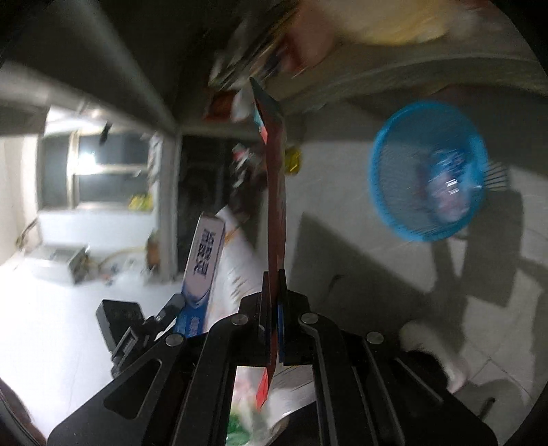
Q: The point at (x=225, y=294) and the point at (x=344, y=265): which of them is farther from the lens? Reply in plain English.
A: Looking at the point at (x=225, y=294) and the point at (x=344, y=265), the one further back is the point at (x=344, y=265).
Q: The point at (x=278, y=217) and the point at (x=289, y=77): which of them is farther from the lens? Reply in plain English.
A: Looking at the point at (x=278, y=217) and the point at (x=289, y=77), the one further back is the point at (x=289, y=77).
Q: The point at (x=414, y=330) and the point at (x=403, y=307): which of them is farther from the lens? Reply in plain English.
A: Looking at the point at (x=414, y=330) and the point at (x=403, y=307), the one further back is the point at (x=403, y=307).
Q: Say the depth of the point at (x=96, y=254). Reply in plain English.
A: Measured from the camera, the point at (x=96, y=254) is 1318 mm away.
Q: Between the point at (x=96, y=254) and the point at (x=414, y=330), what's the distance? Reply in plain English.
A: The direct distance between the point at (x=96, y=254) and the point at (x=414, y=330) works out to 2067 mm.
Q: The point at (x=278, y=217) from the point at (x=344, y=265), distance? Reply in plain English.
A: The actual distance between the point at (x=278, y=217) and the point at (x=344, y=265) is close to 741 mm.
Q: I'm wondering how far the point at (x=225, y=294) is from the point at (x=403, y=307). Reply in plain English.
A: The estimated distance from the point at (x=225, y=294) to the point at (x=403, y=307) is 506 mm.
